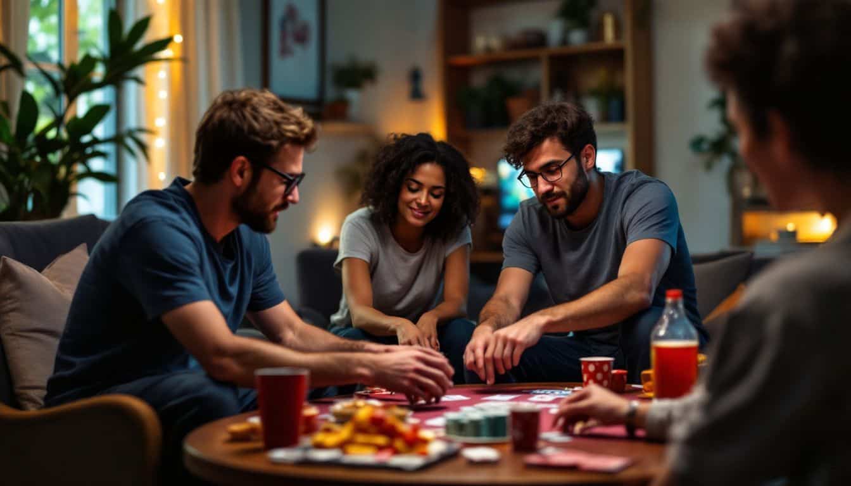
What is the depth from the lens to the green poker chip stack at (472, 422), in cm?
160.0
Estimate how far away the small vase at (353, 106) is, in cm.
767.2
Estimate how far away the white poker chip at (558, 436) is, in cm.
161.3
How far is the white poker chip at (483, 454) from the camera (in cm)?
144.0
